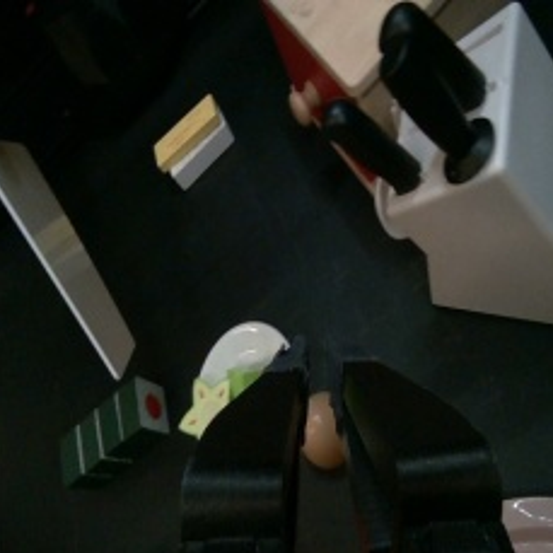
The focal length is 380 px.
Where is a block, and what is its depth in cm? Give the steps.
Pixel: (201, 119)
Edges: (178, 123), (198, 144)
Apparent span = √((198 − 178)² + (144 − 123)²) = 29 px
Physical span ≈ 3.0 cm
Distance from the camera = focal length × physical span ÷ apparent span = 380 × 3.0 ÷ 29 = 39.3 cm
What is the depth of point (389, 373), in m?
0.106
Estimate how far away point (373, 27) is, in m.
0.233
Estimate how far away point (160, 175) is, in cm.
44.5
